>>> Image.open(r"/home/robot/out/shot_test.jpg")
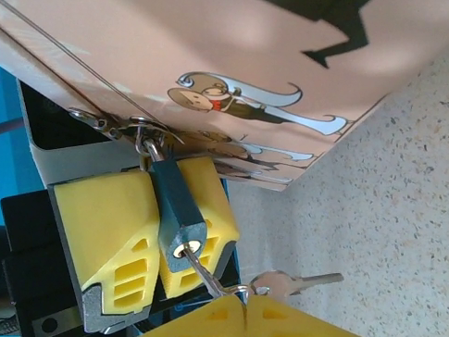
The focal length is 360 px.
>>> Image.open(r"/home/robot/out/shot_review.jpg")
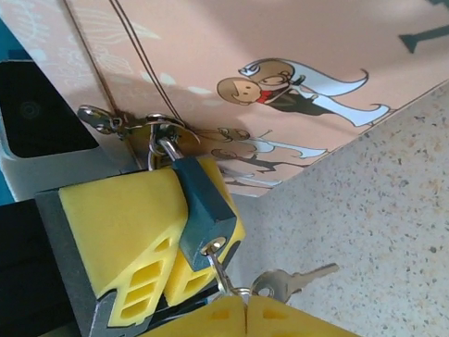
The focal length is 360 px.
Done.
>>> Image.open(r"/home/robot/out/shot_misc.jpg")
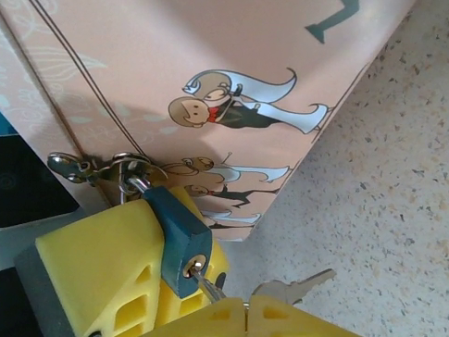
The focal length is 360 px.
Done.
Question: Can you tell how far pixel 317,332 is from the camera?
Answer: 7.0 cm

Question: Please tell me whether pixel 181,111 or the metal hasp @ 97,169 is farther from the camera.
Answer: the metal hasp @ 97,169

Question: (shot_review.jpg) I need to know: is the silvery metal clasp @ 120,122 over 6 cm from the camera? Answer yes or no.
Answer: yes

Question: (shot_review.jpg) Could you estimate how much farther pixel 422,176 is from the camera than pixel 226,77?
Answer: 9.7 cm

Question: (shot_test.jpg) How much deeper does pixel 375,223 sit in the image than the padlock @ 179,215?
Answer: 14.7 cm

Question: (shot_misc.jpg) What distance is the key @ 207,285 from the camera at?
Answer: 10.9 cm

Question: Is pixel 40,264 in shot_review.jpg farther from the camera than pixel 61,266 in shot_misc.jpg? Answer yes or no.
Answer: yes

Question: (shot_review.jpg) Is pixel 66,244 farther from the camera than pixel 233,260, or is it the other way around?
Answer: pixel 233,260

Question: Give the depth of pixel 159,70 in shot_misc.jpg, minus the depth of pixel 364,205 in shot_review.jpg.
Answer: -14.3 cm

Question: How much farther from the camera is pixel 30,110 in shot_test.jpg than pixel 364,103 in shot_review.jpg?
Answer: 8.4 cm

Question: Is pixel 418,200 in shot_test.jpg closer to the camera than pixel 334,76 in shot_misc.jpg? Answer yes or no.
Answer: no

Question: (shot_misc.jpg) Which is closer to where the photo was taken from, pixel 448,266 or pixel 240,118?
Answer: pixel 240,118

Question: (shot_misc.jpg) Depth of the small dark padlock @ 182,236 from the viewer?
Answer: 9.7 cm

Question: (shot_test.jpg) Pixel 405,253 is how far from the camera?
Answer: 21.4 cm

